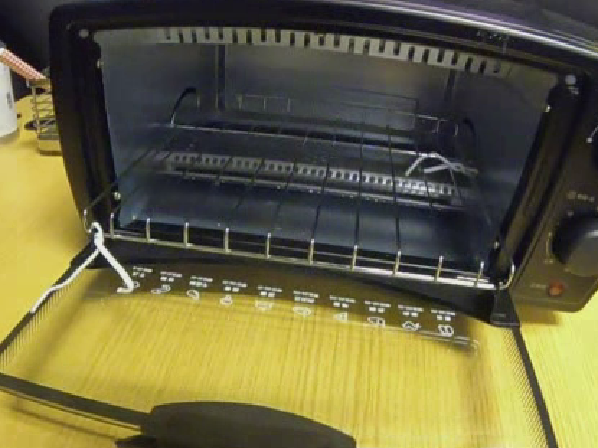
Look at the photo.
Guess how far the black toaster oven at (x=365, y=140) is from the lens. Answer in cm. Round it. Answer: 40
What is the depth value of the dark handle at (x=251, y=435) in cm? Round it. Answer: 16
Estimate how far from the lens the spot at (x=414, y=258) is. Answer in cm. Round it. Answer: 27
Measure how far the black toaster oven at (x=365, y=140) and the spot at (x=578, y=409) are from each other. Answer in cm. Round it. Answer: 29
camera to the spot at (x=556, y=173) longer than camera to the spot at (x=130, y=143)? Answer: Nope
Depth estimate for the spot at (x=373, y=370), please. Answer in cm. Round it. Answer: 24
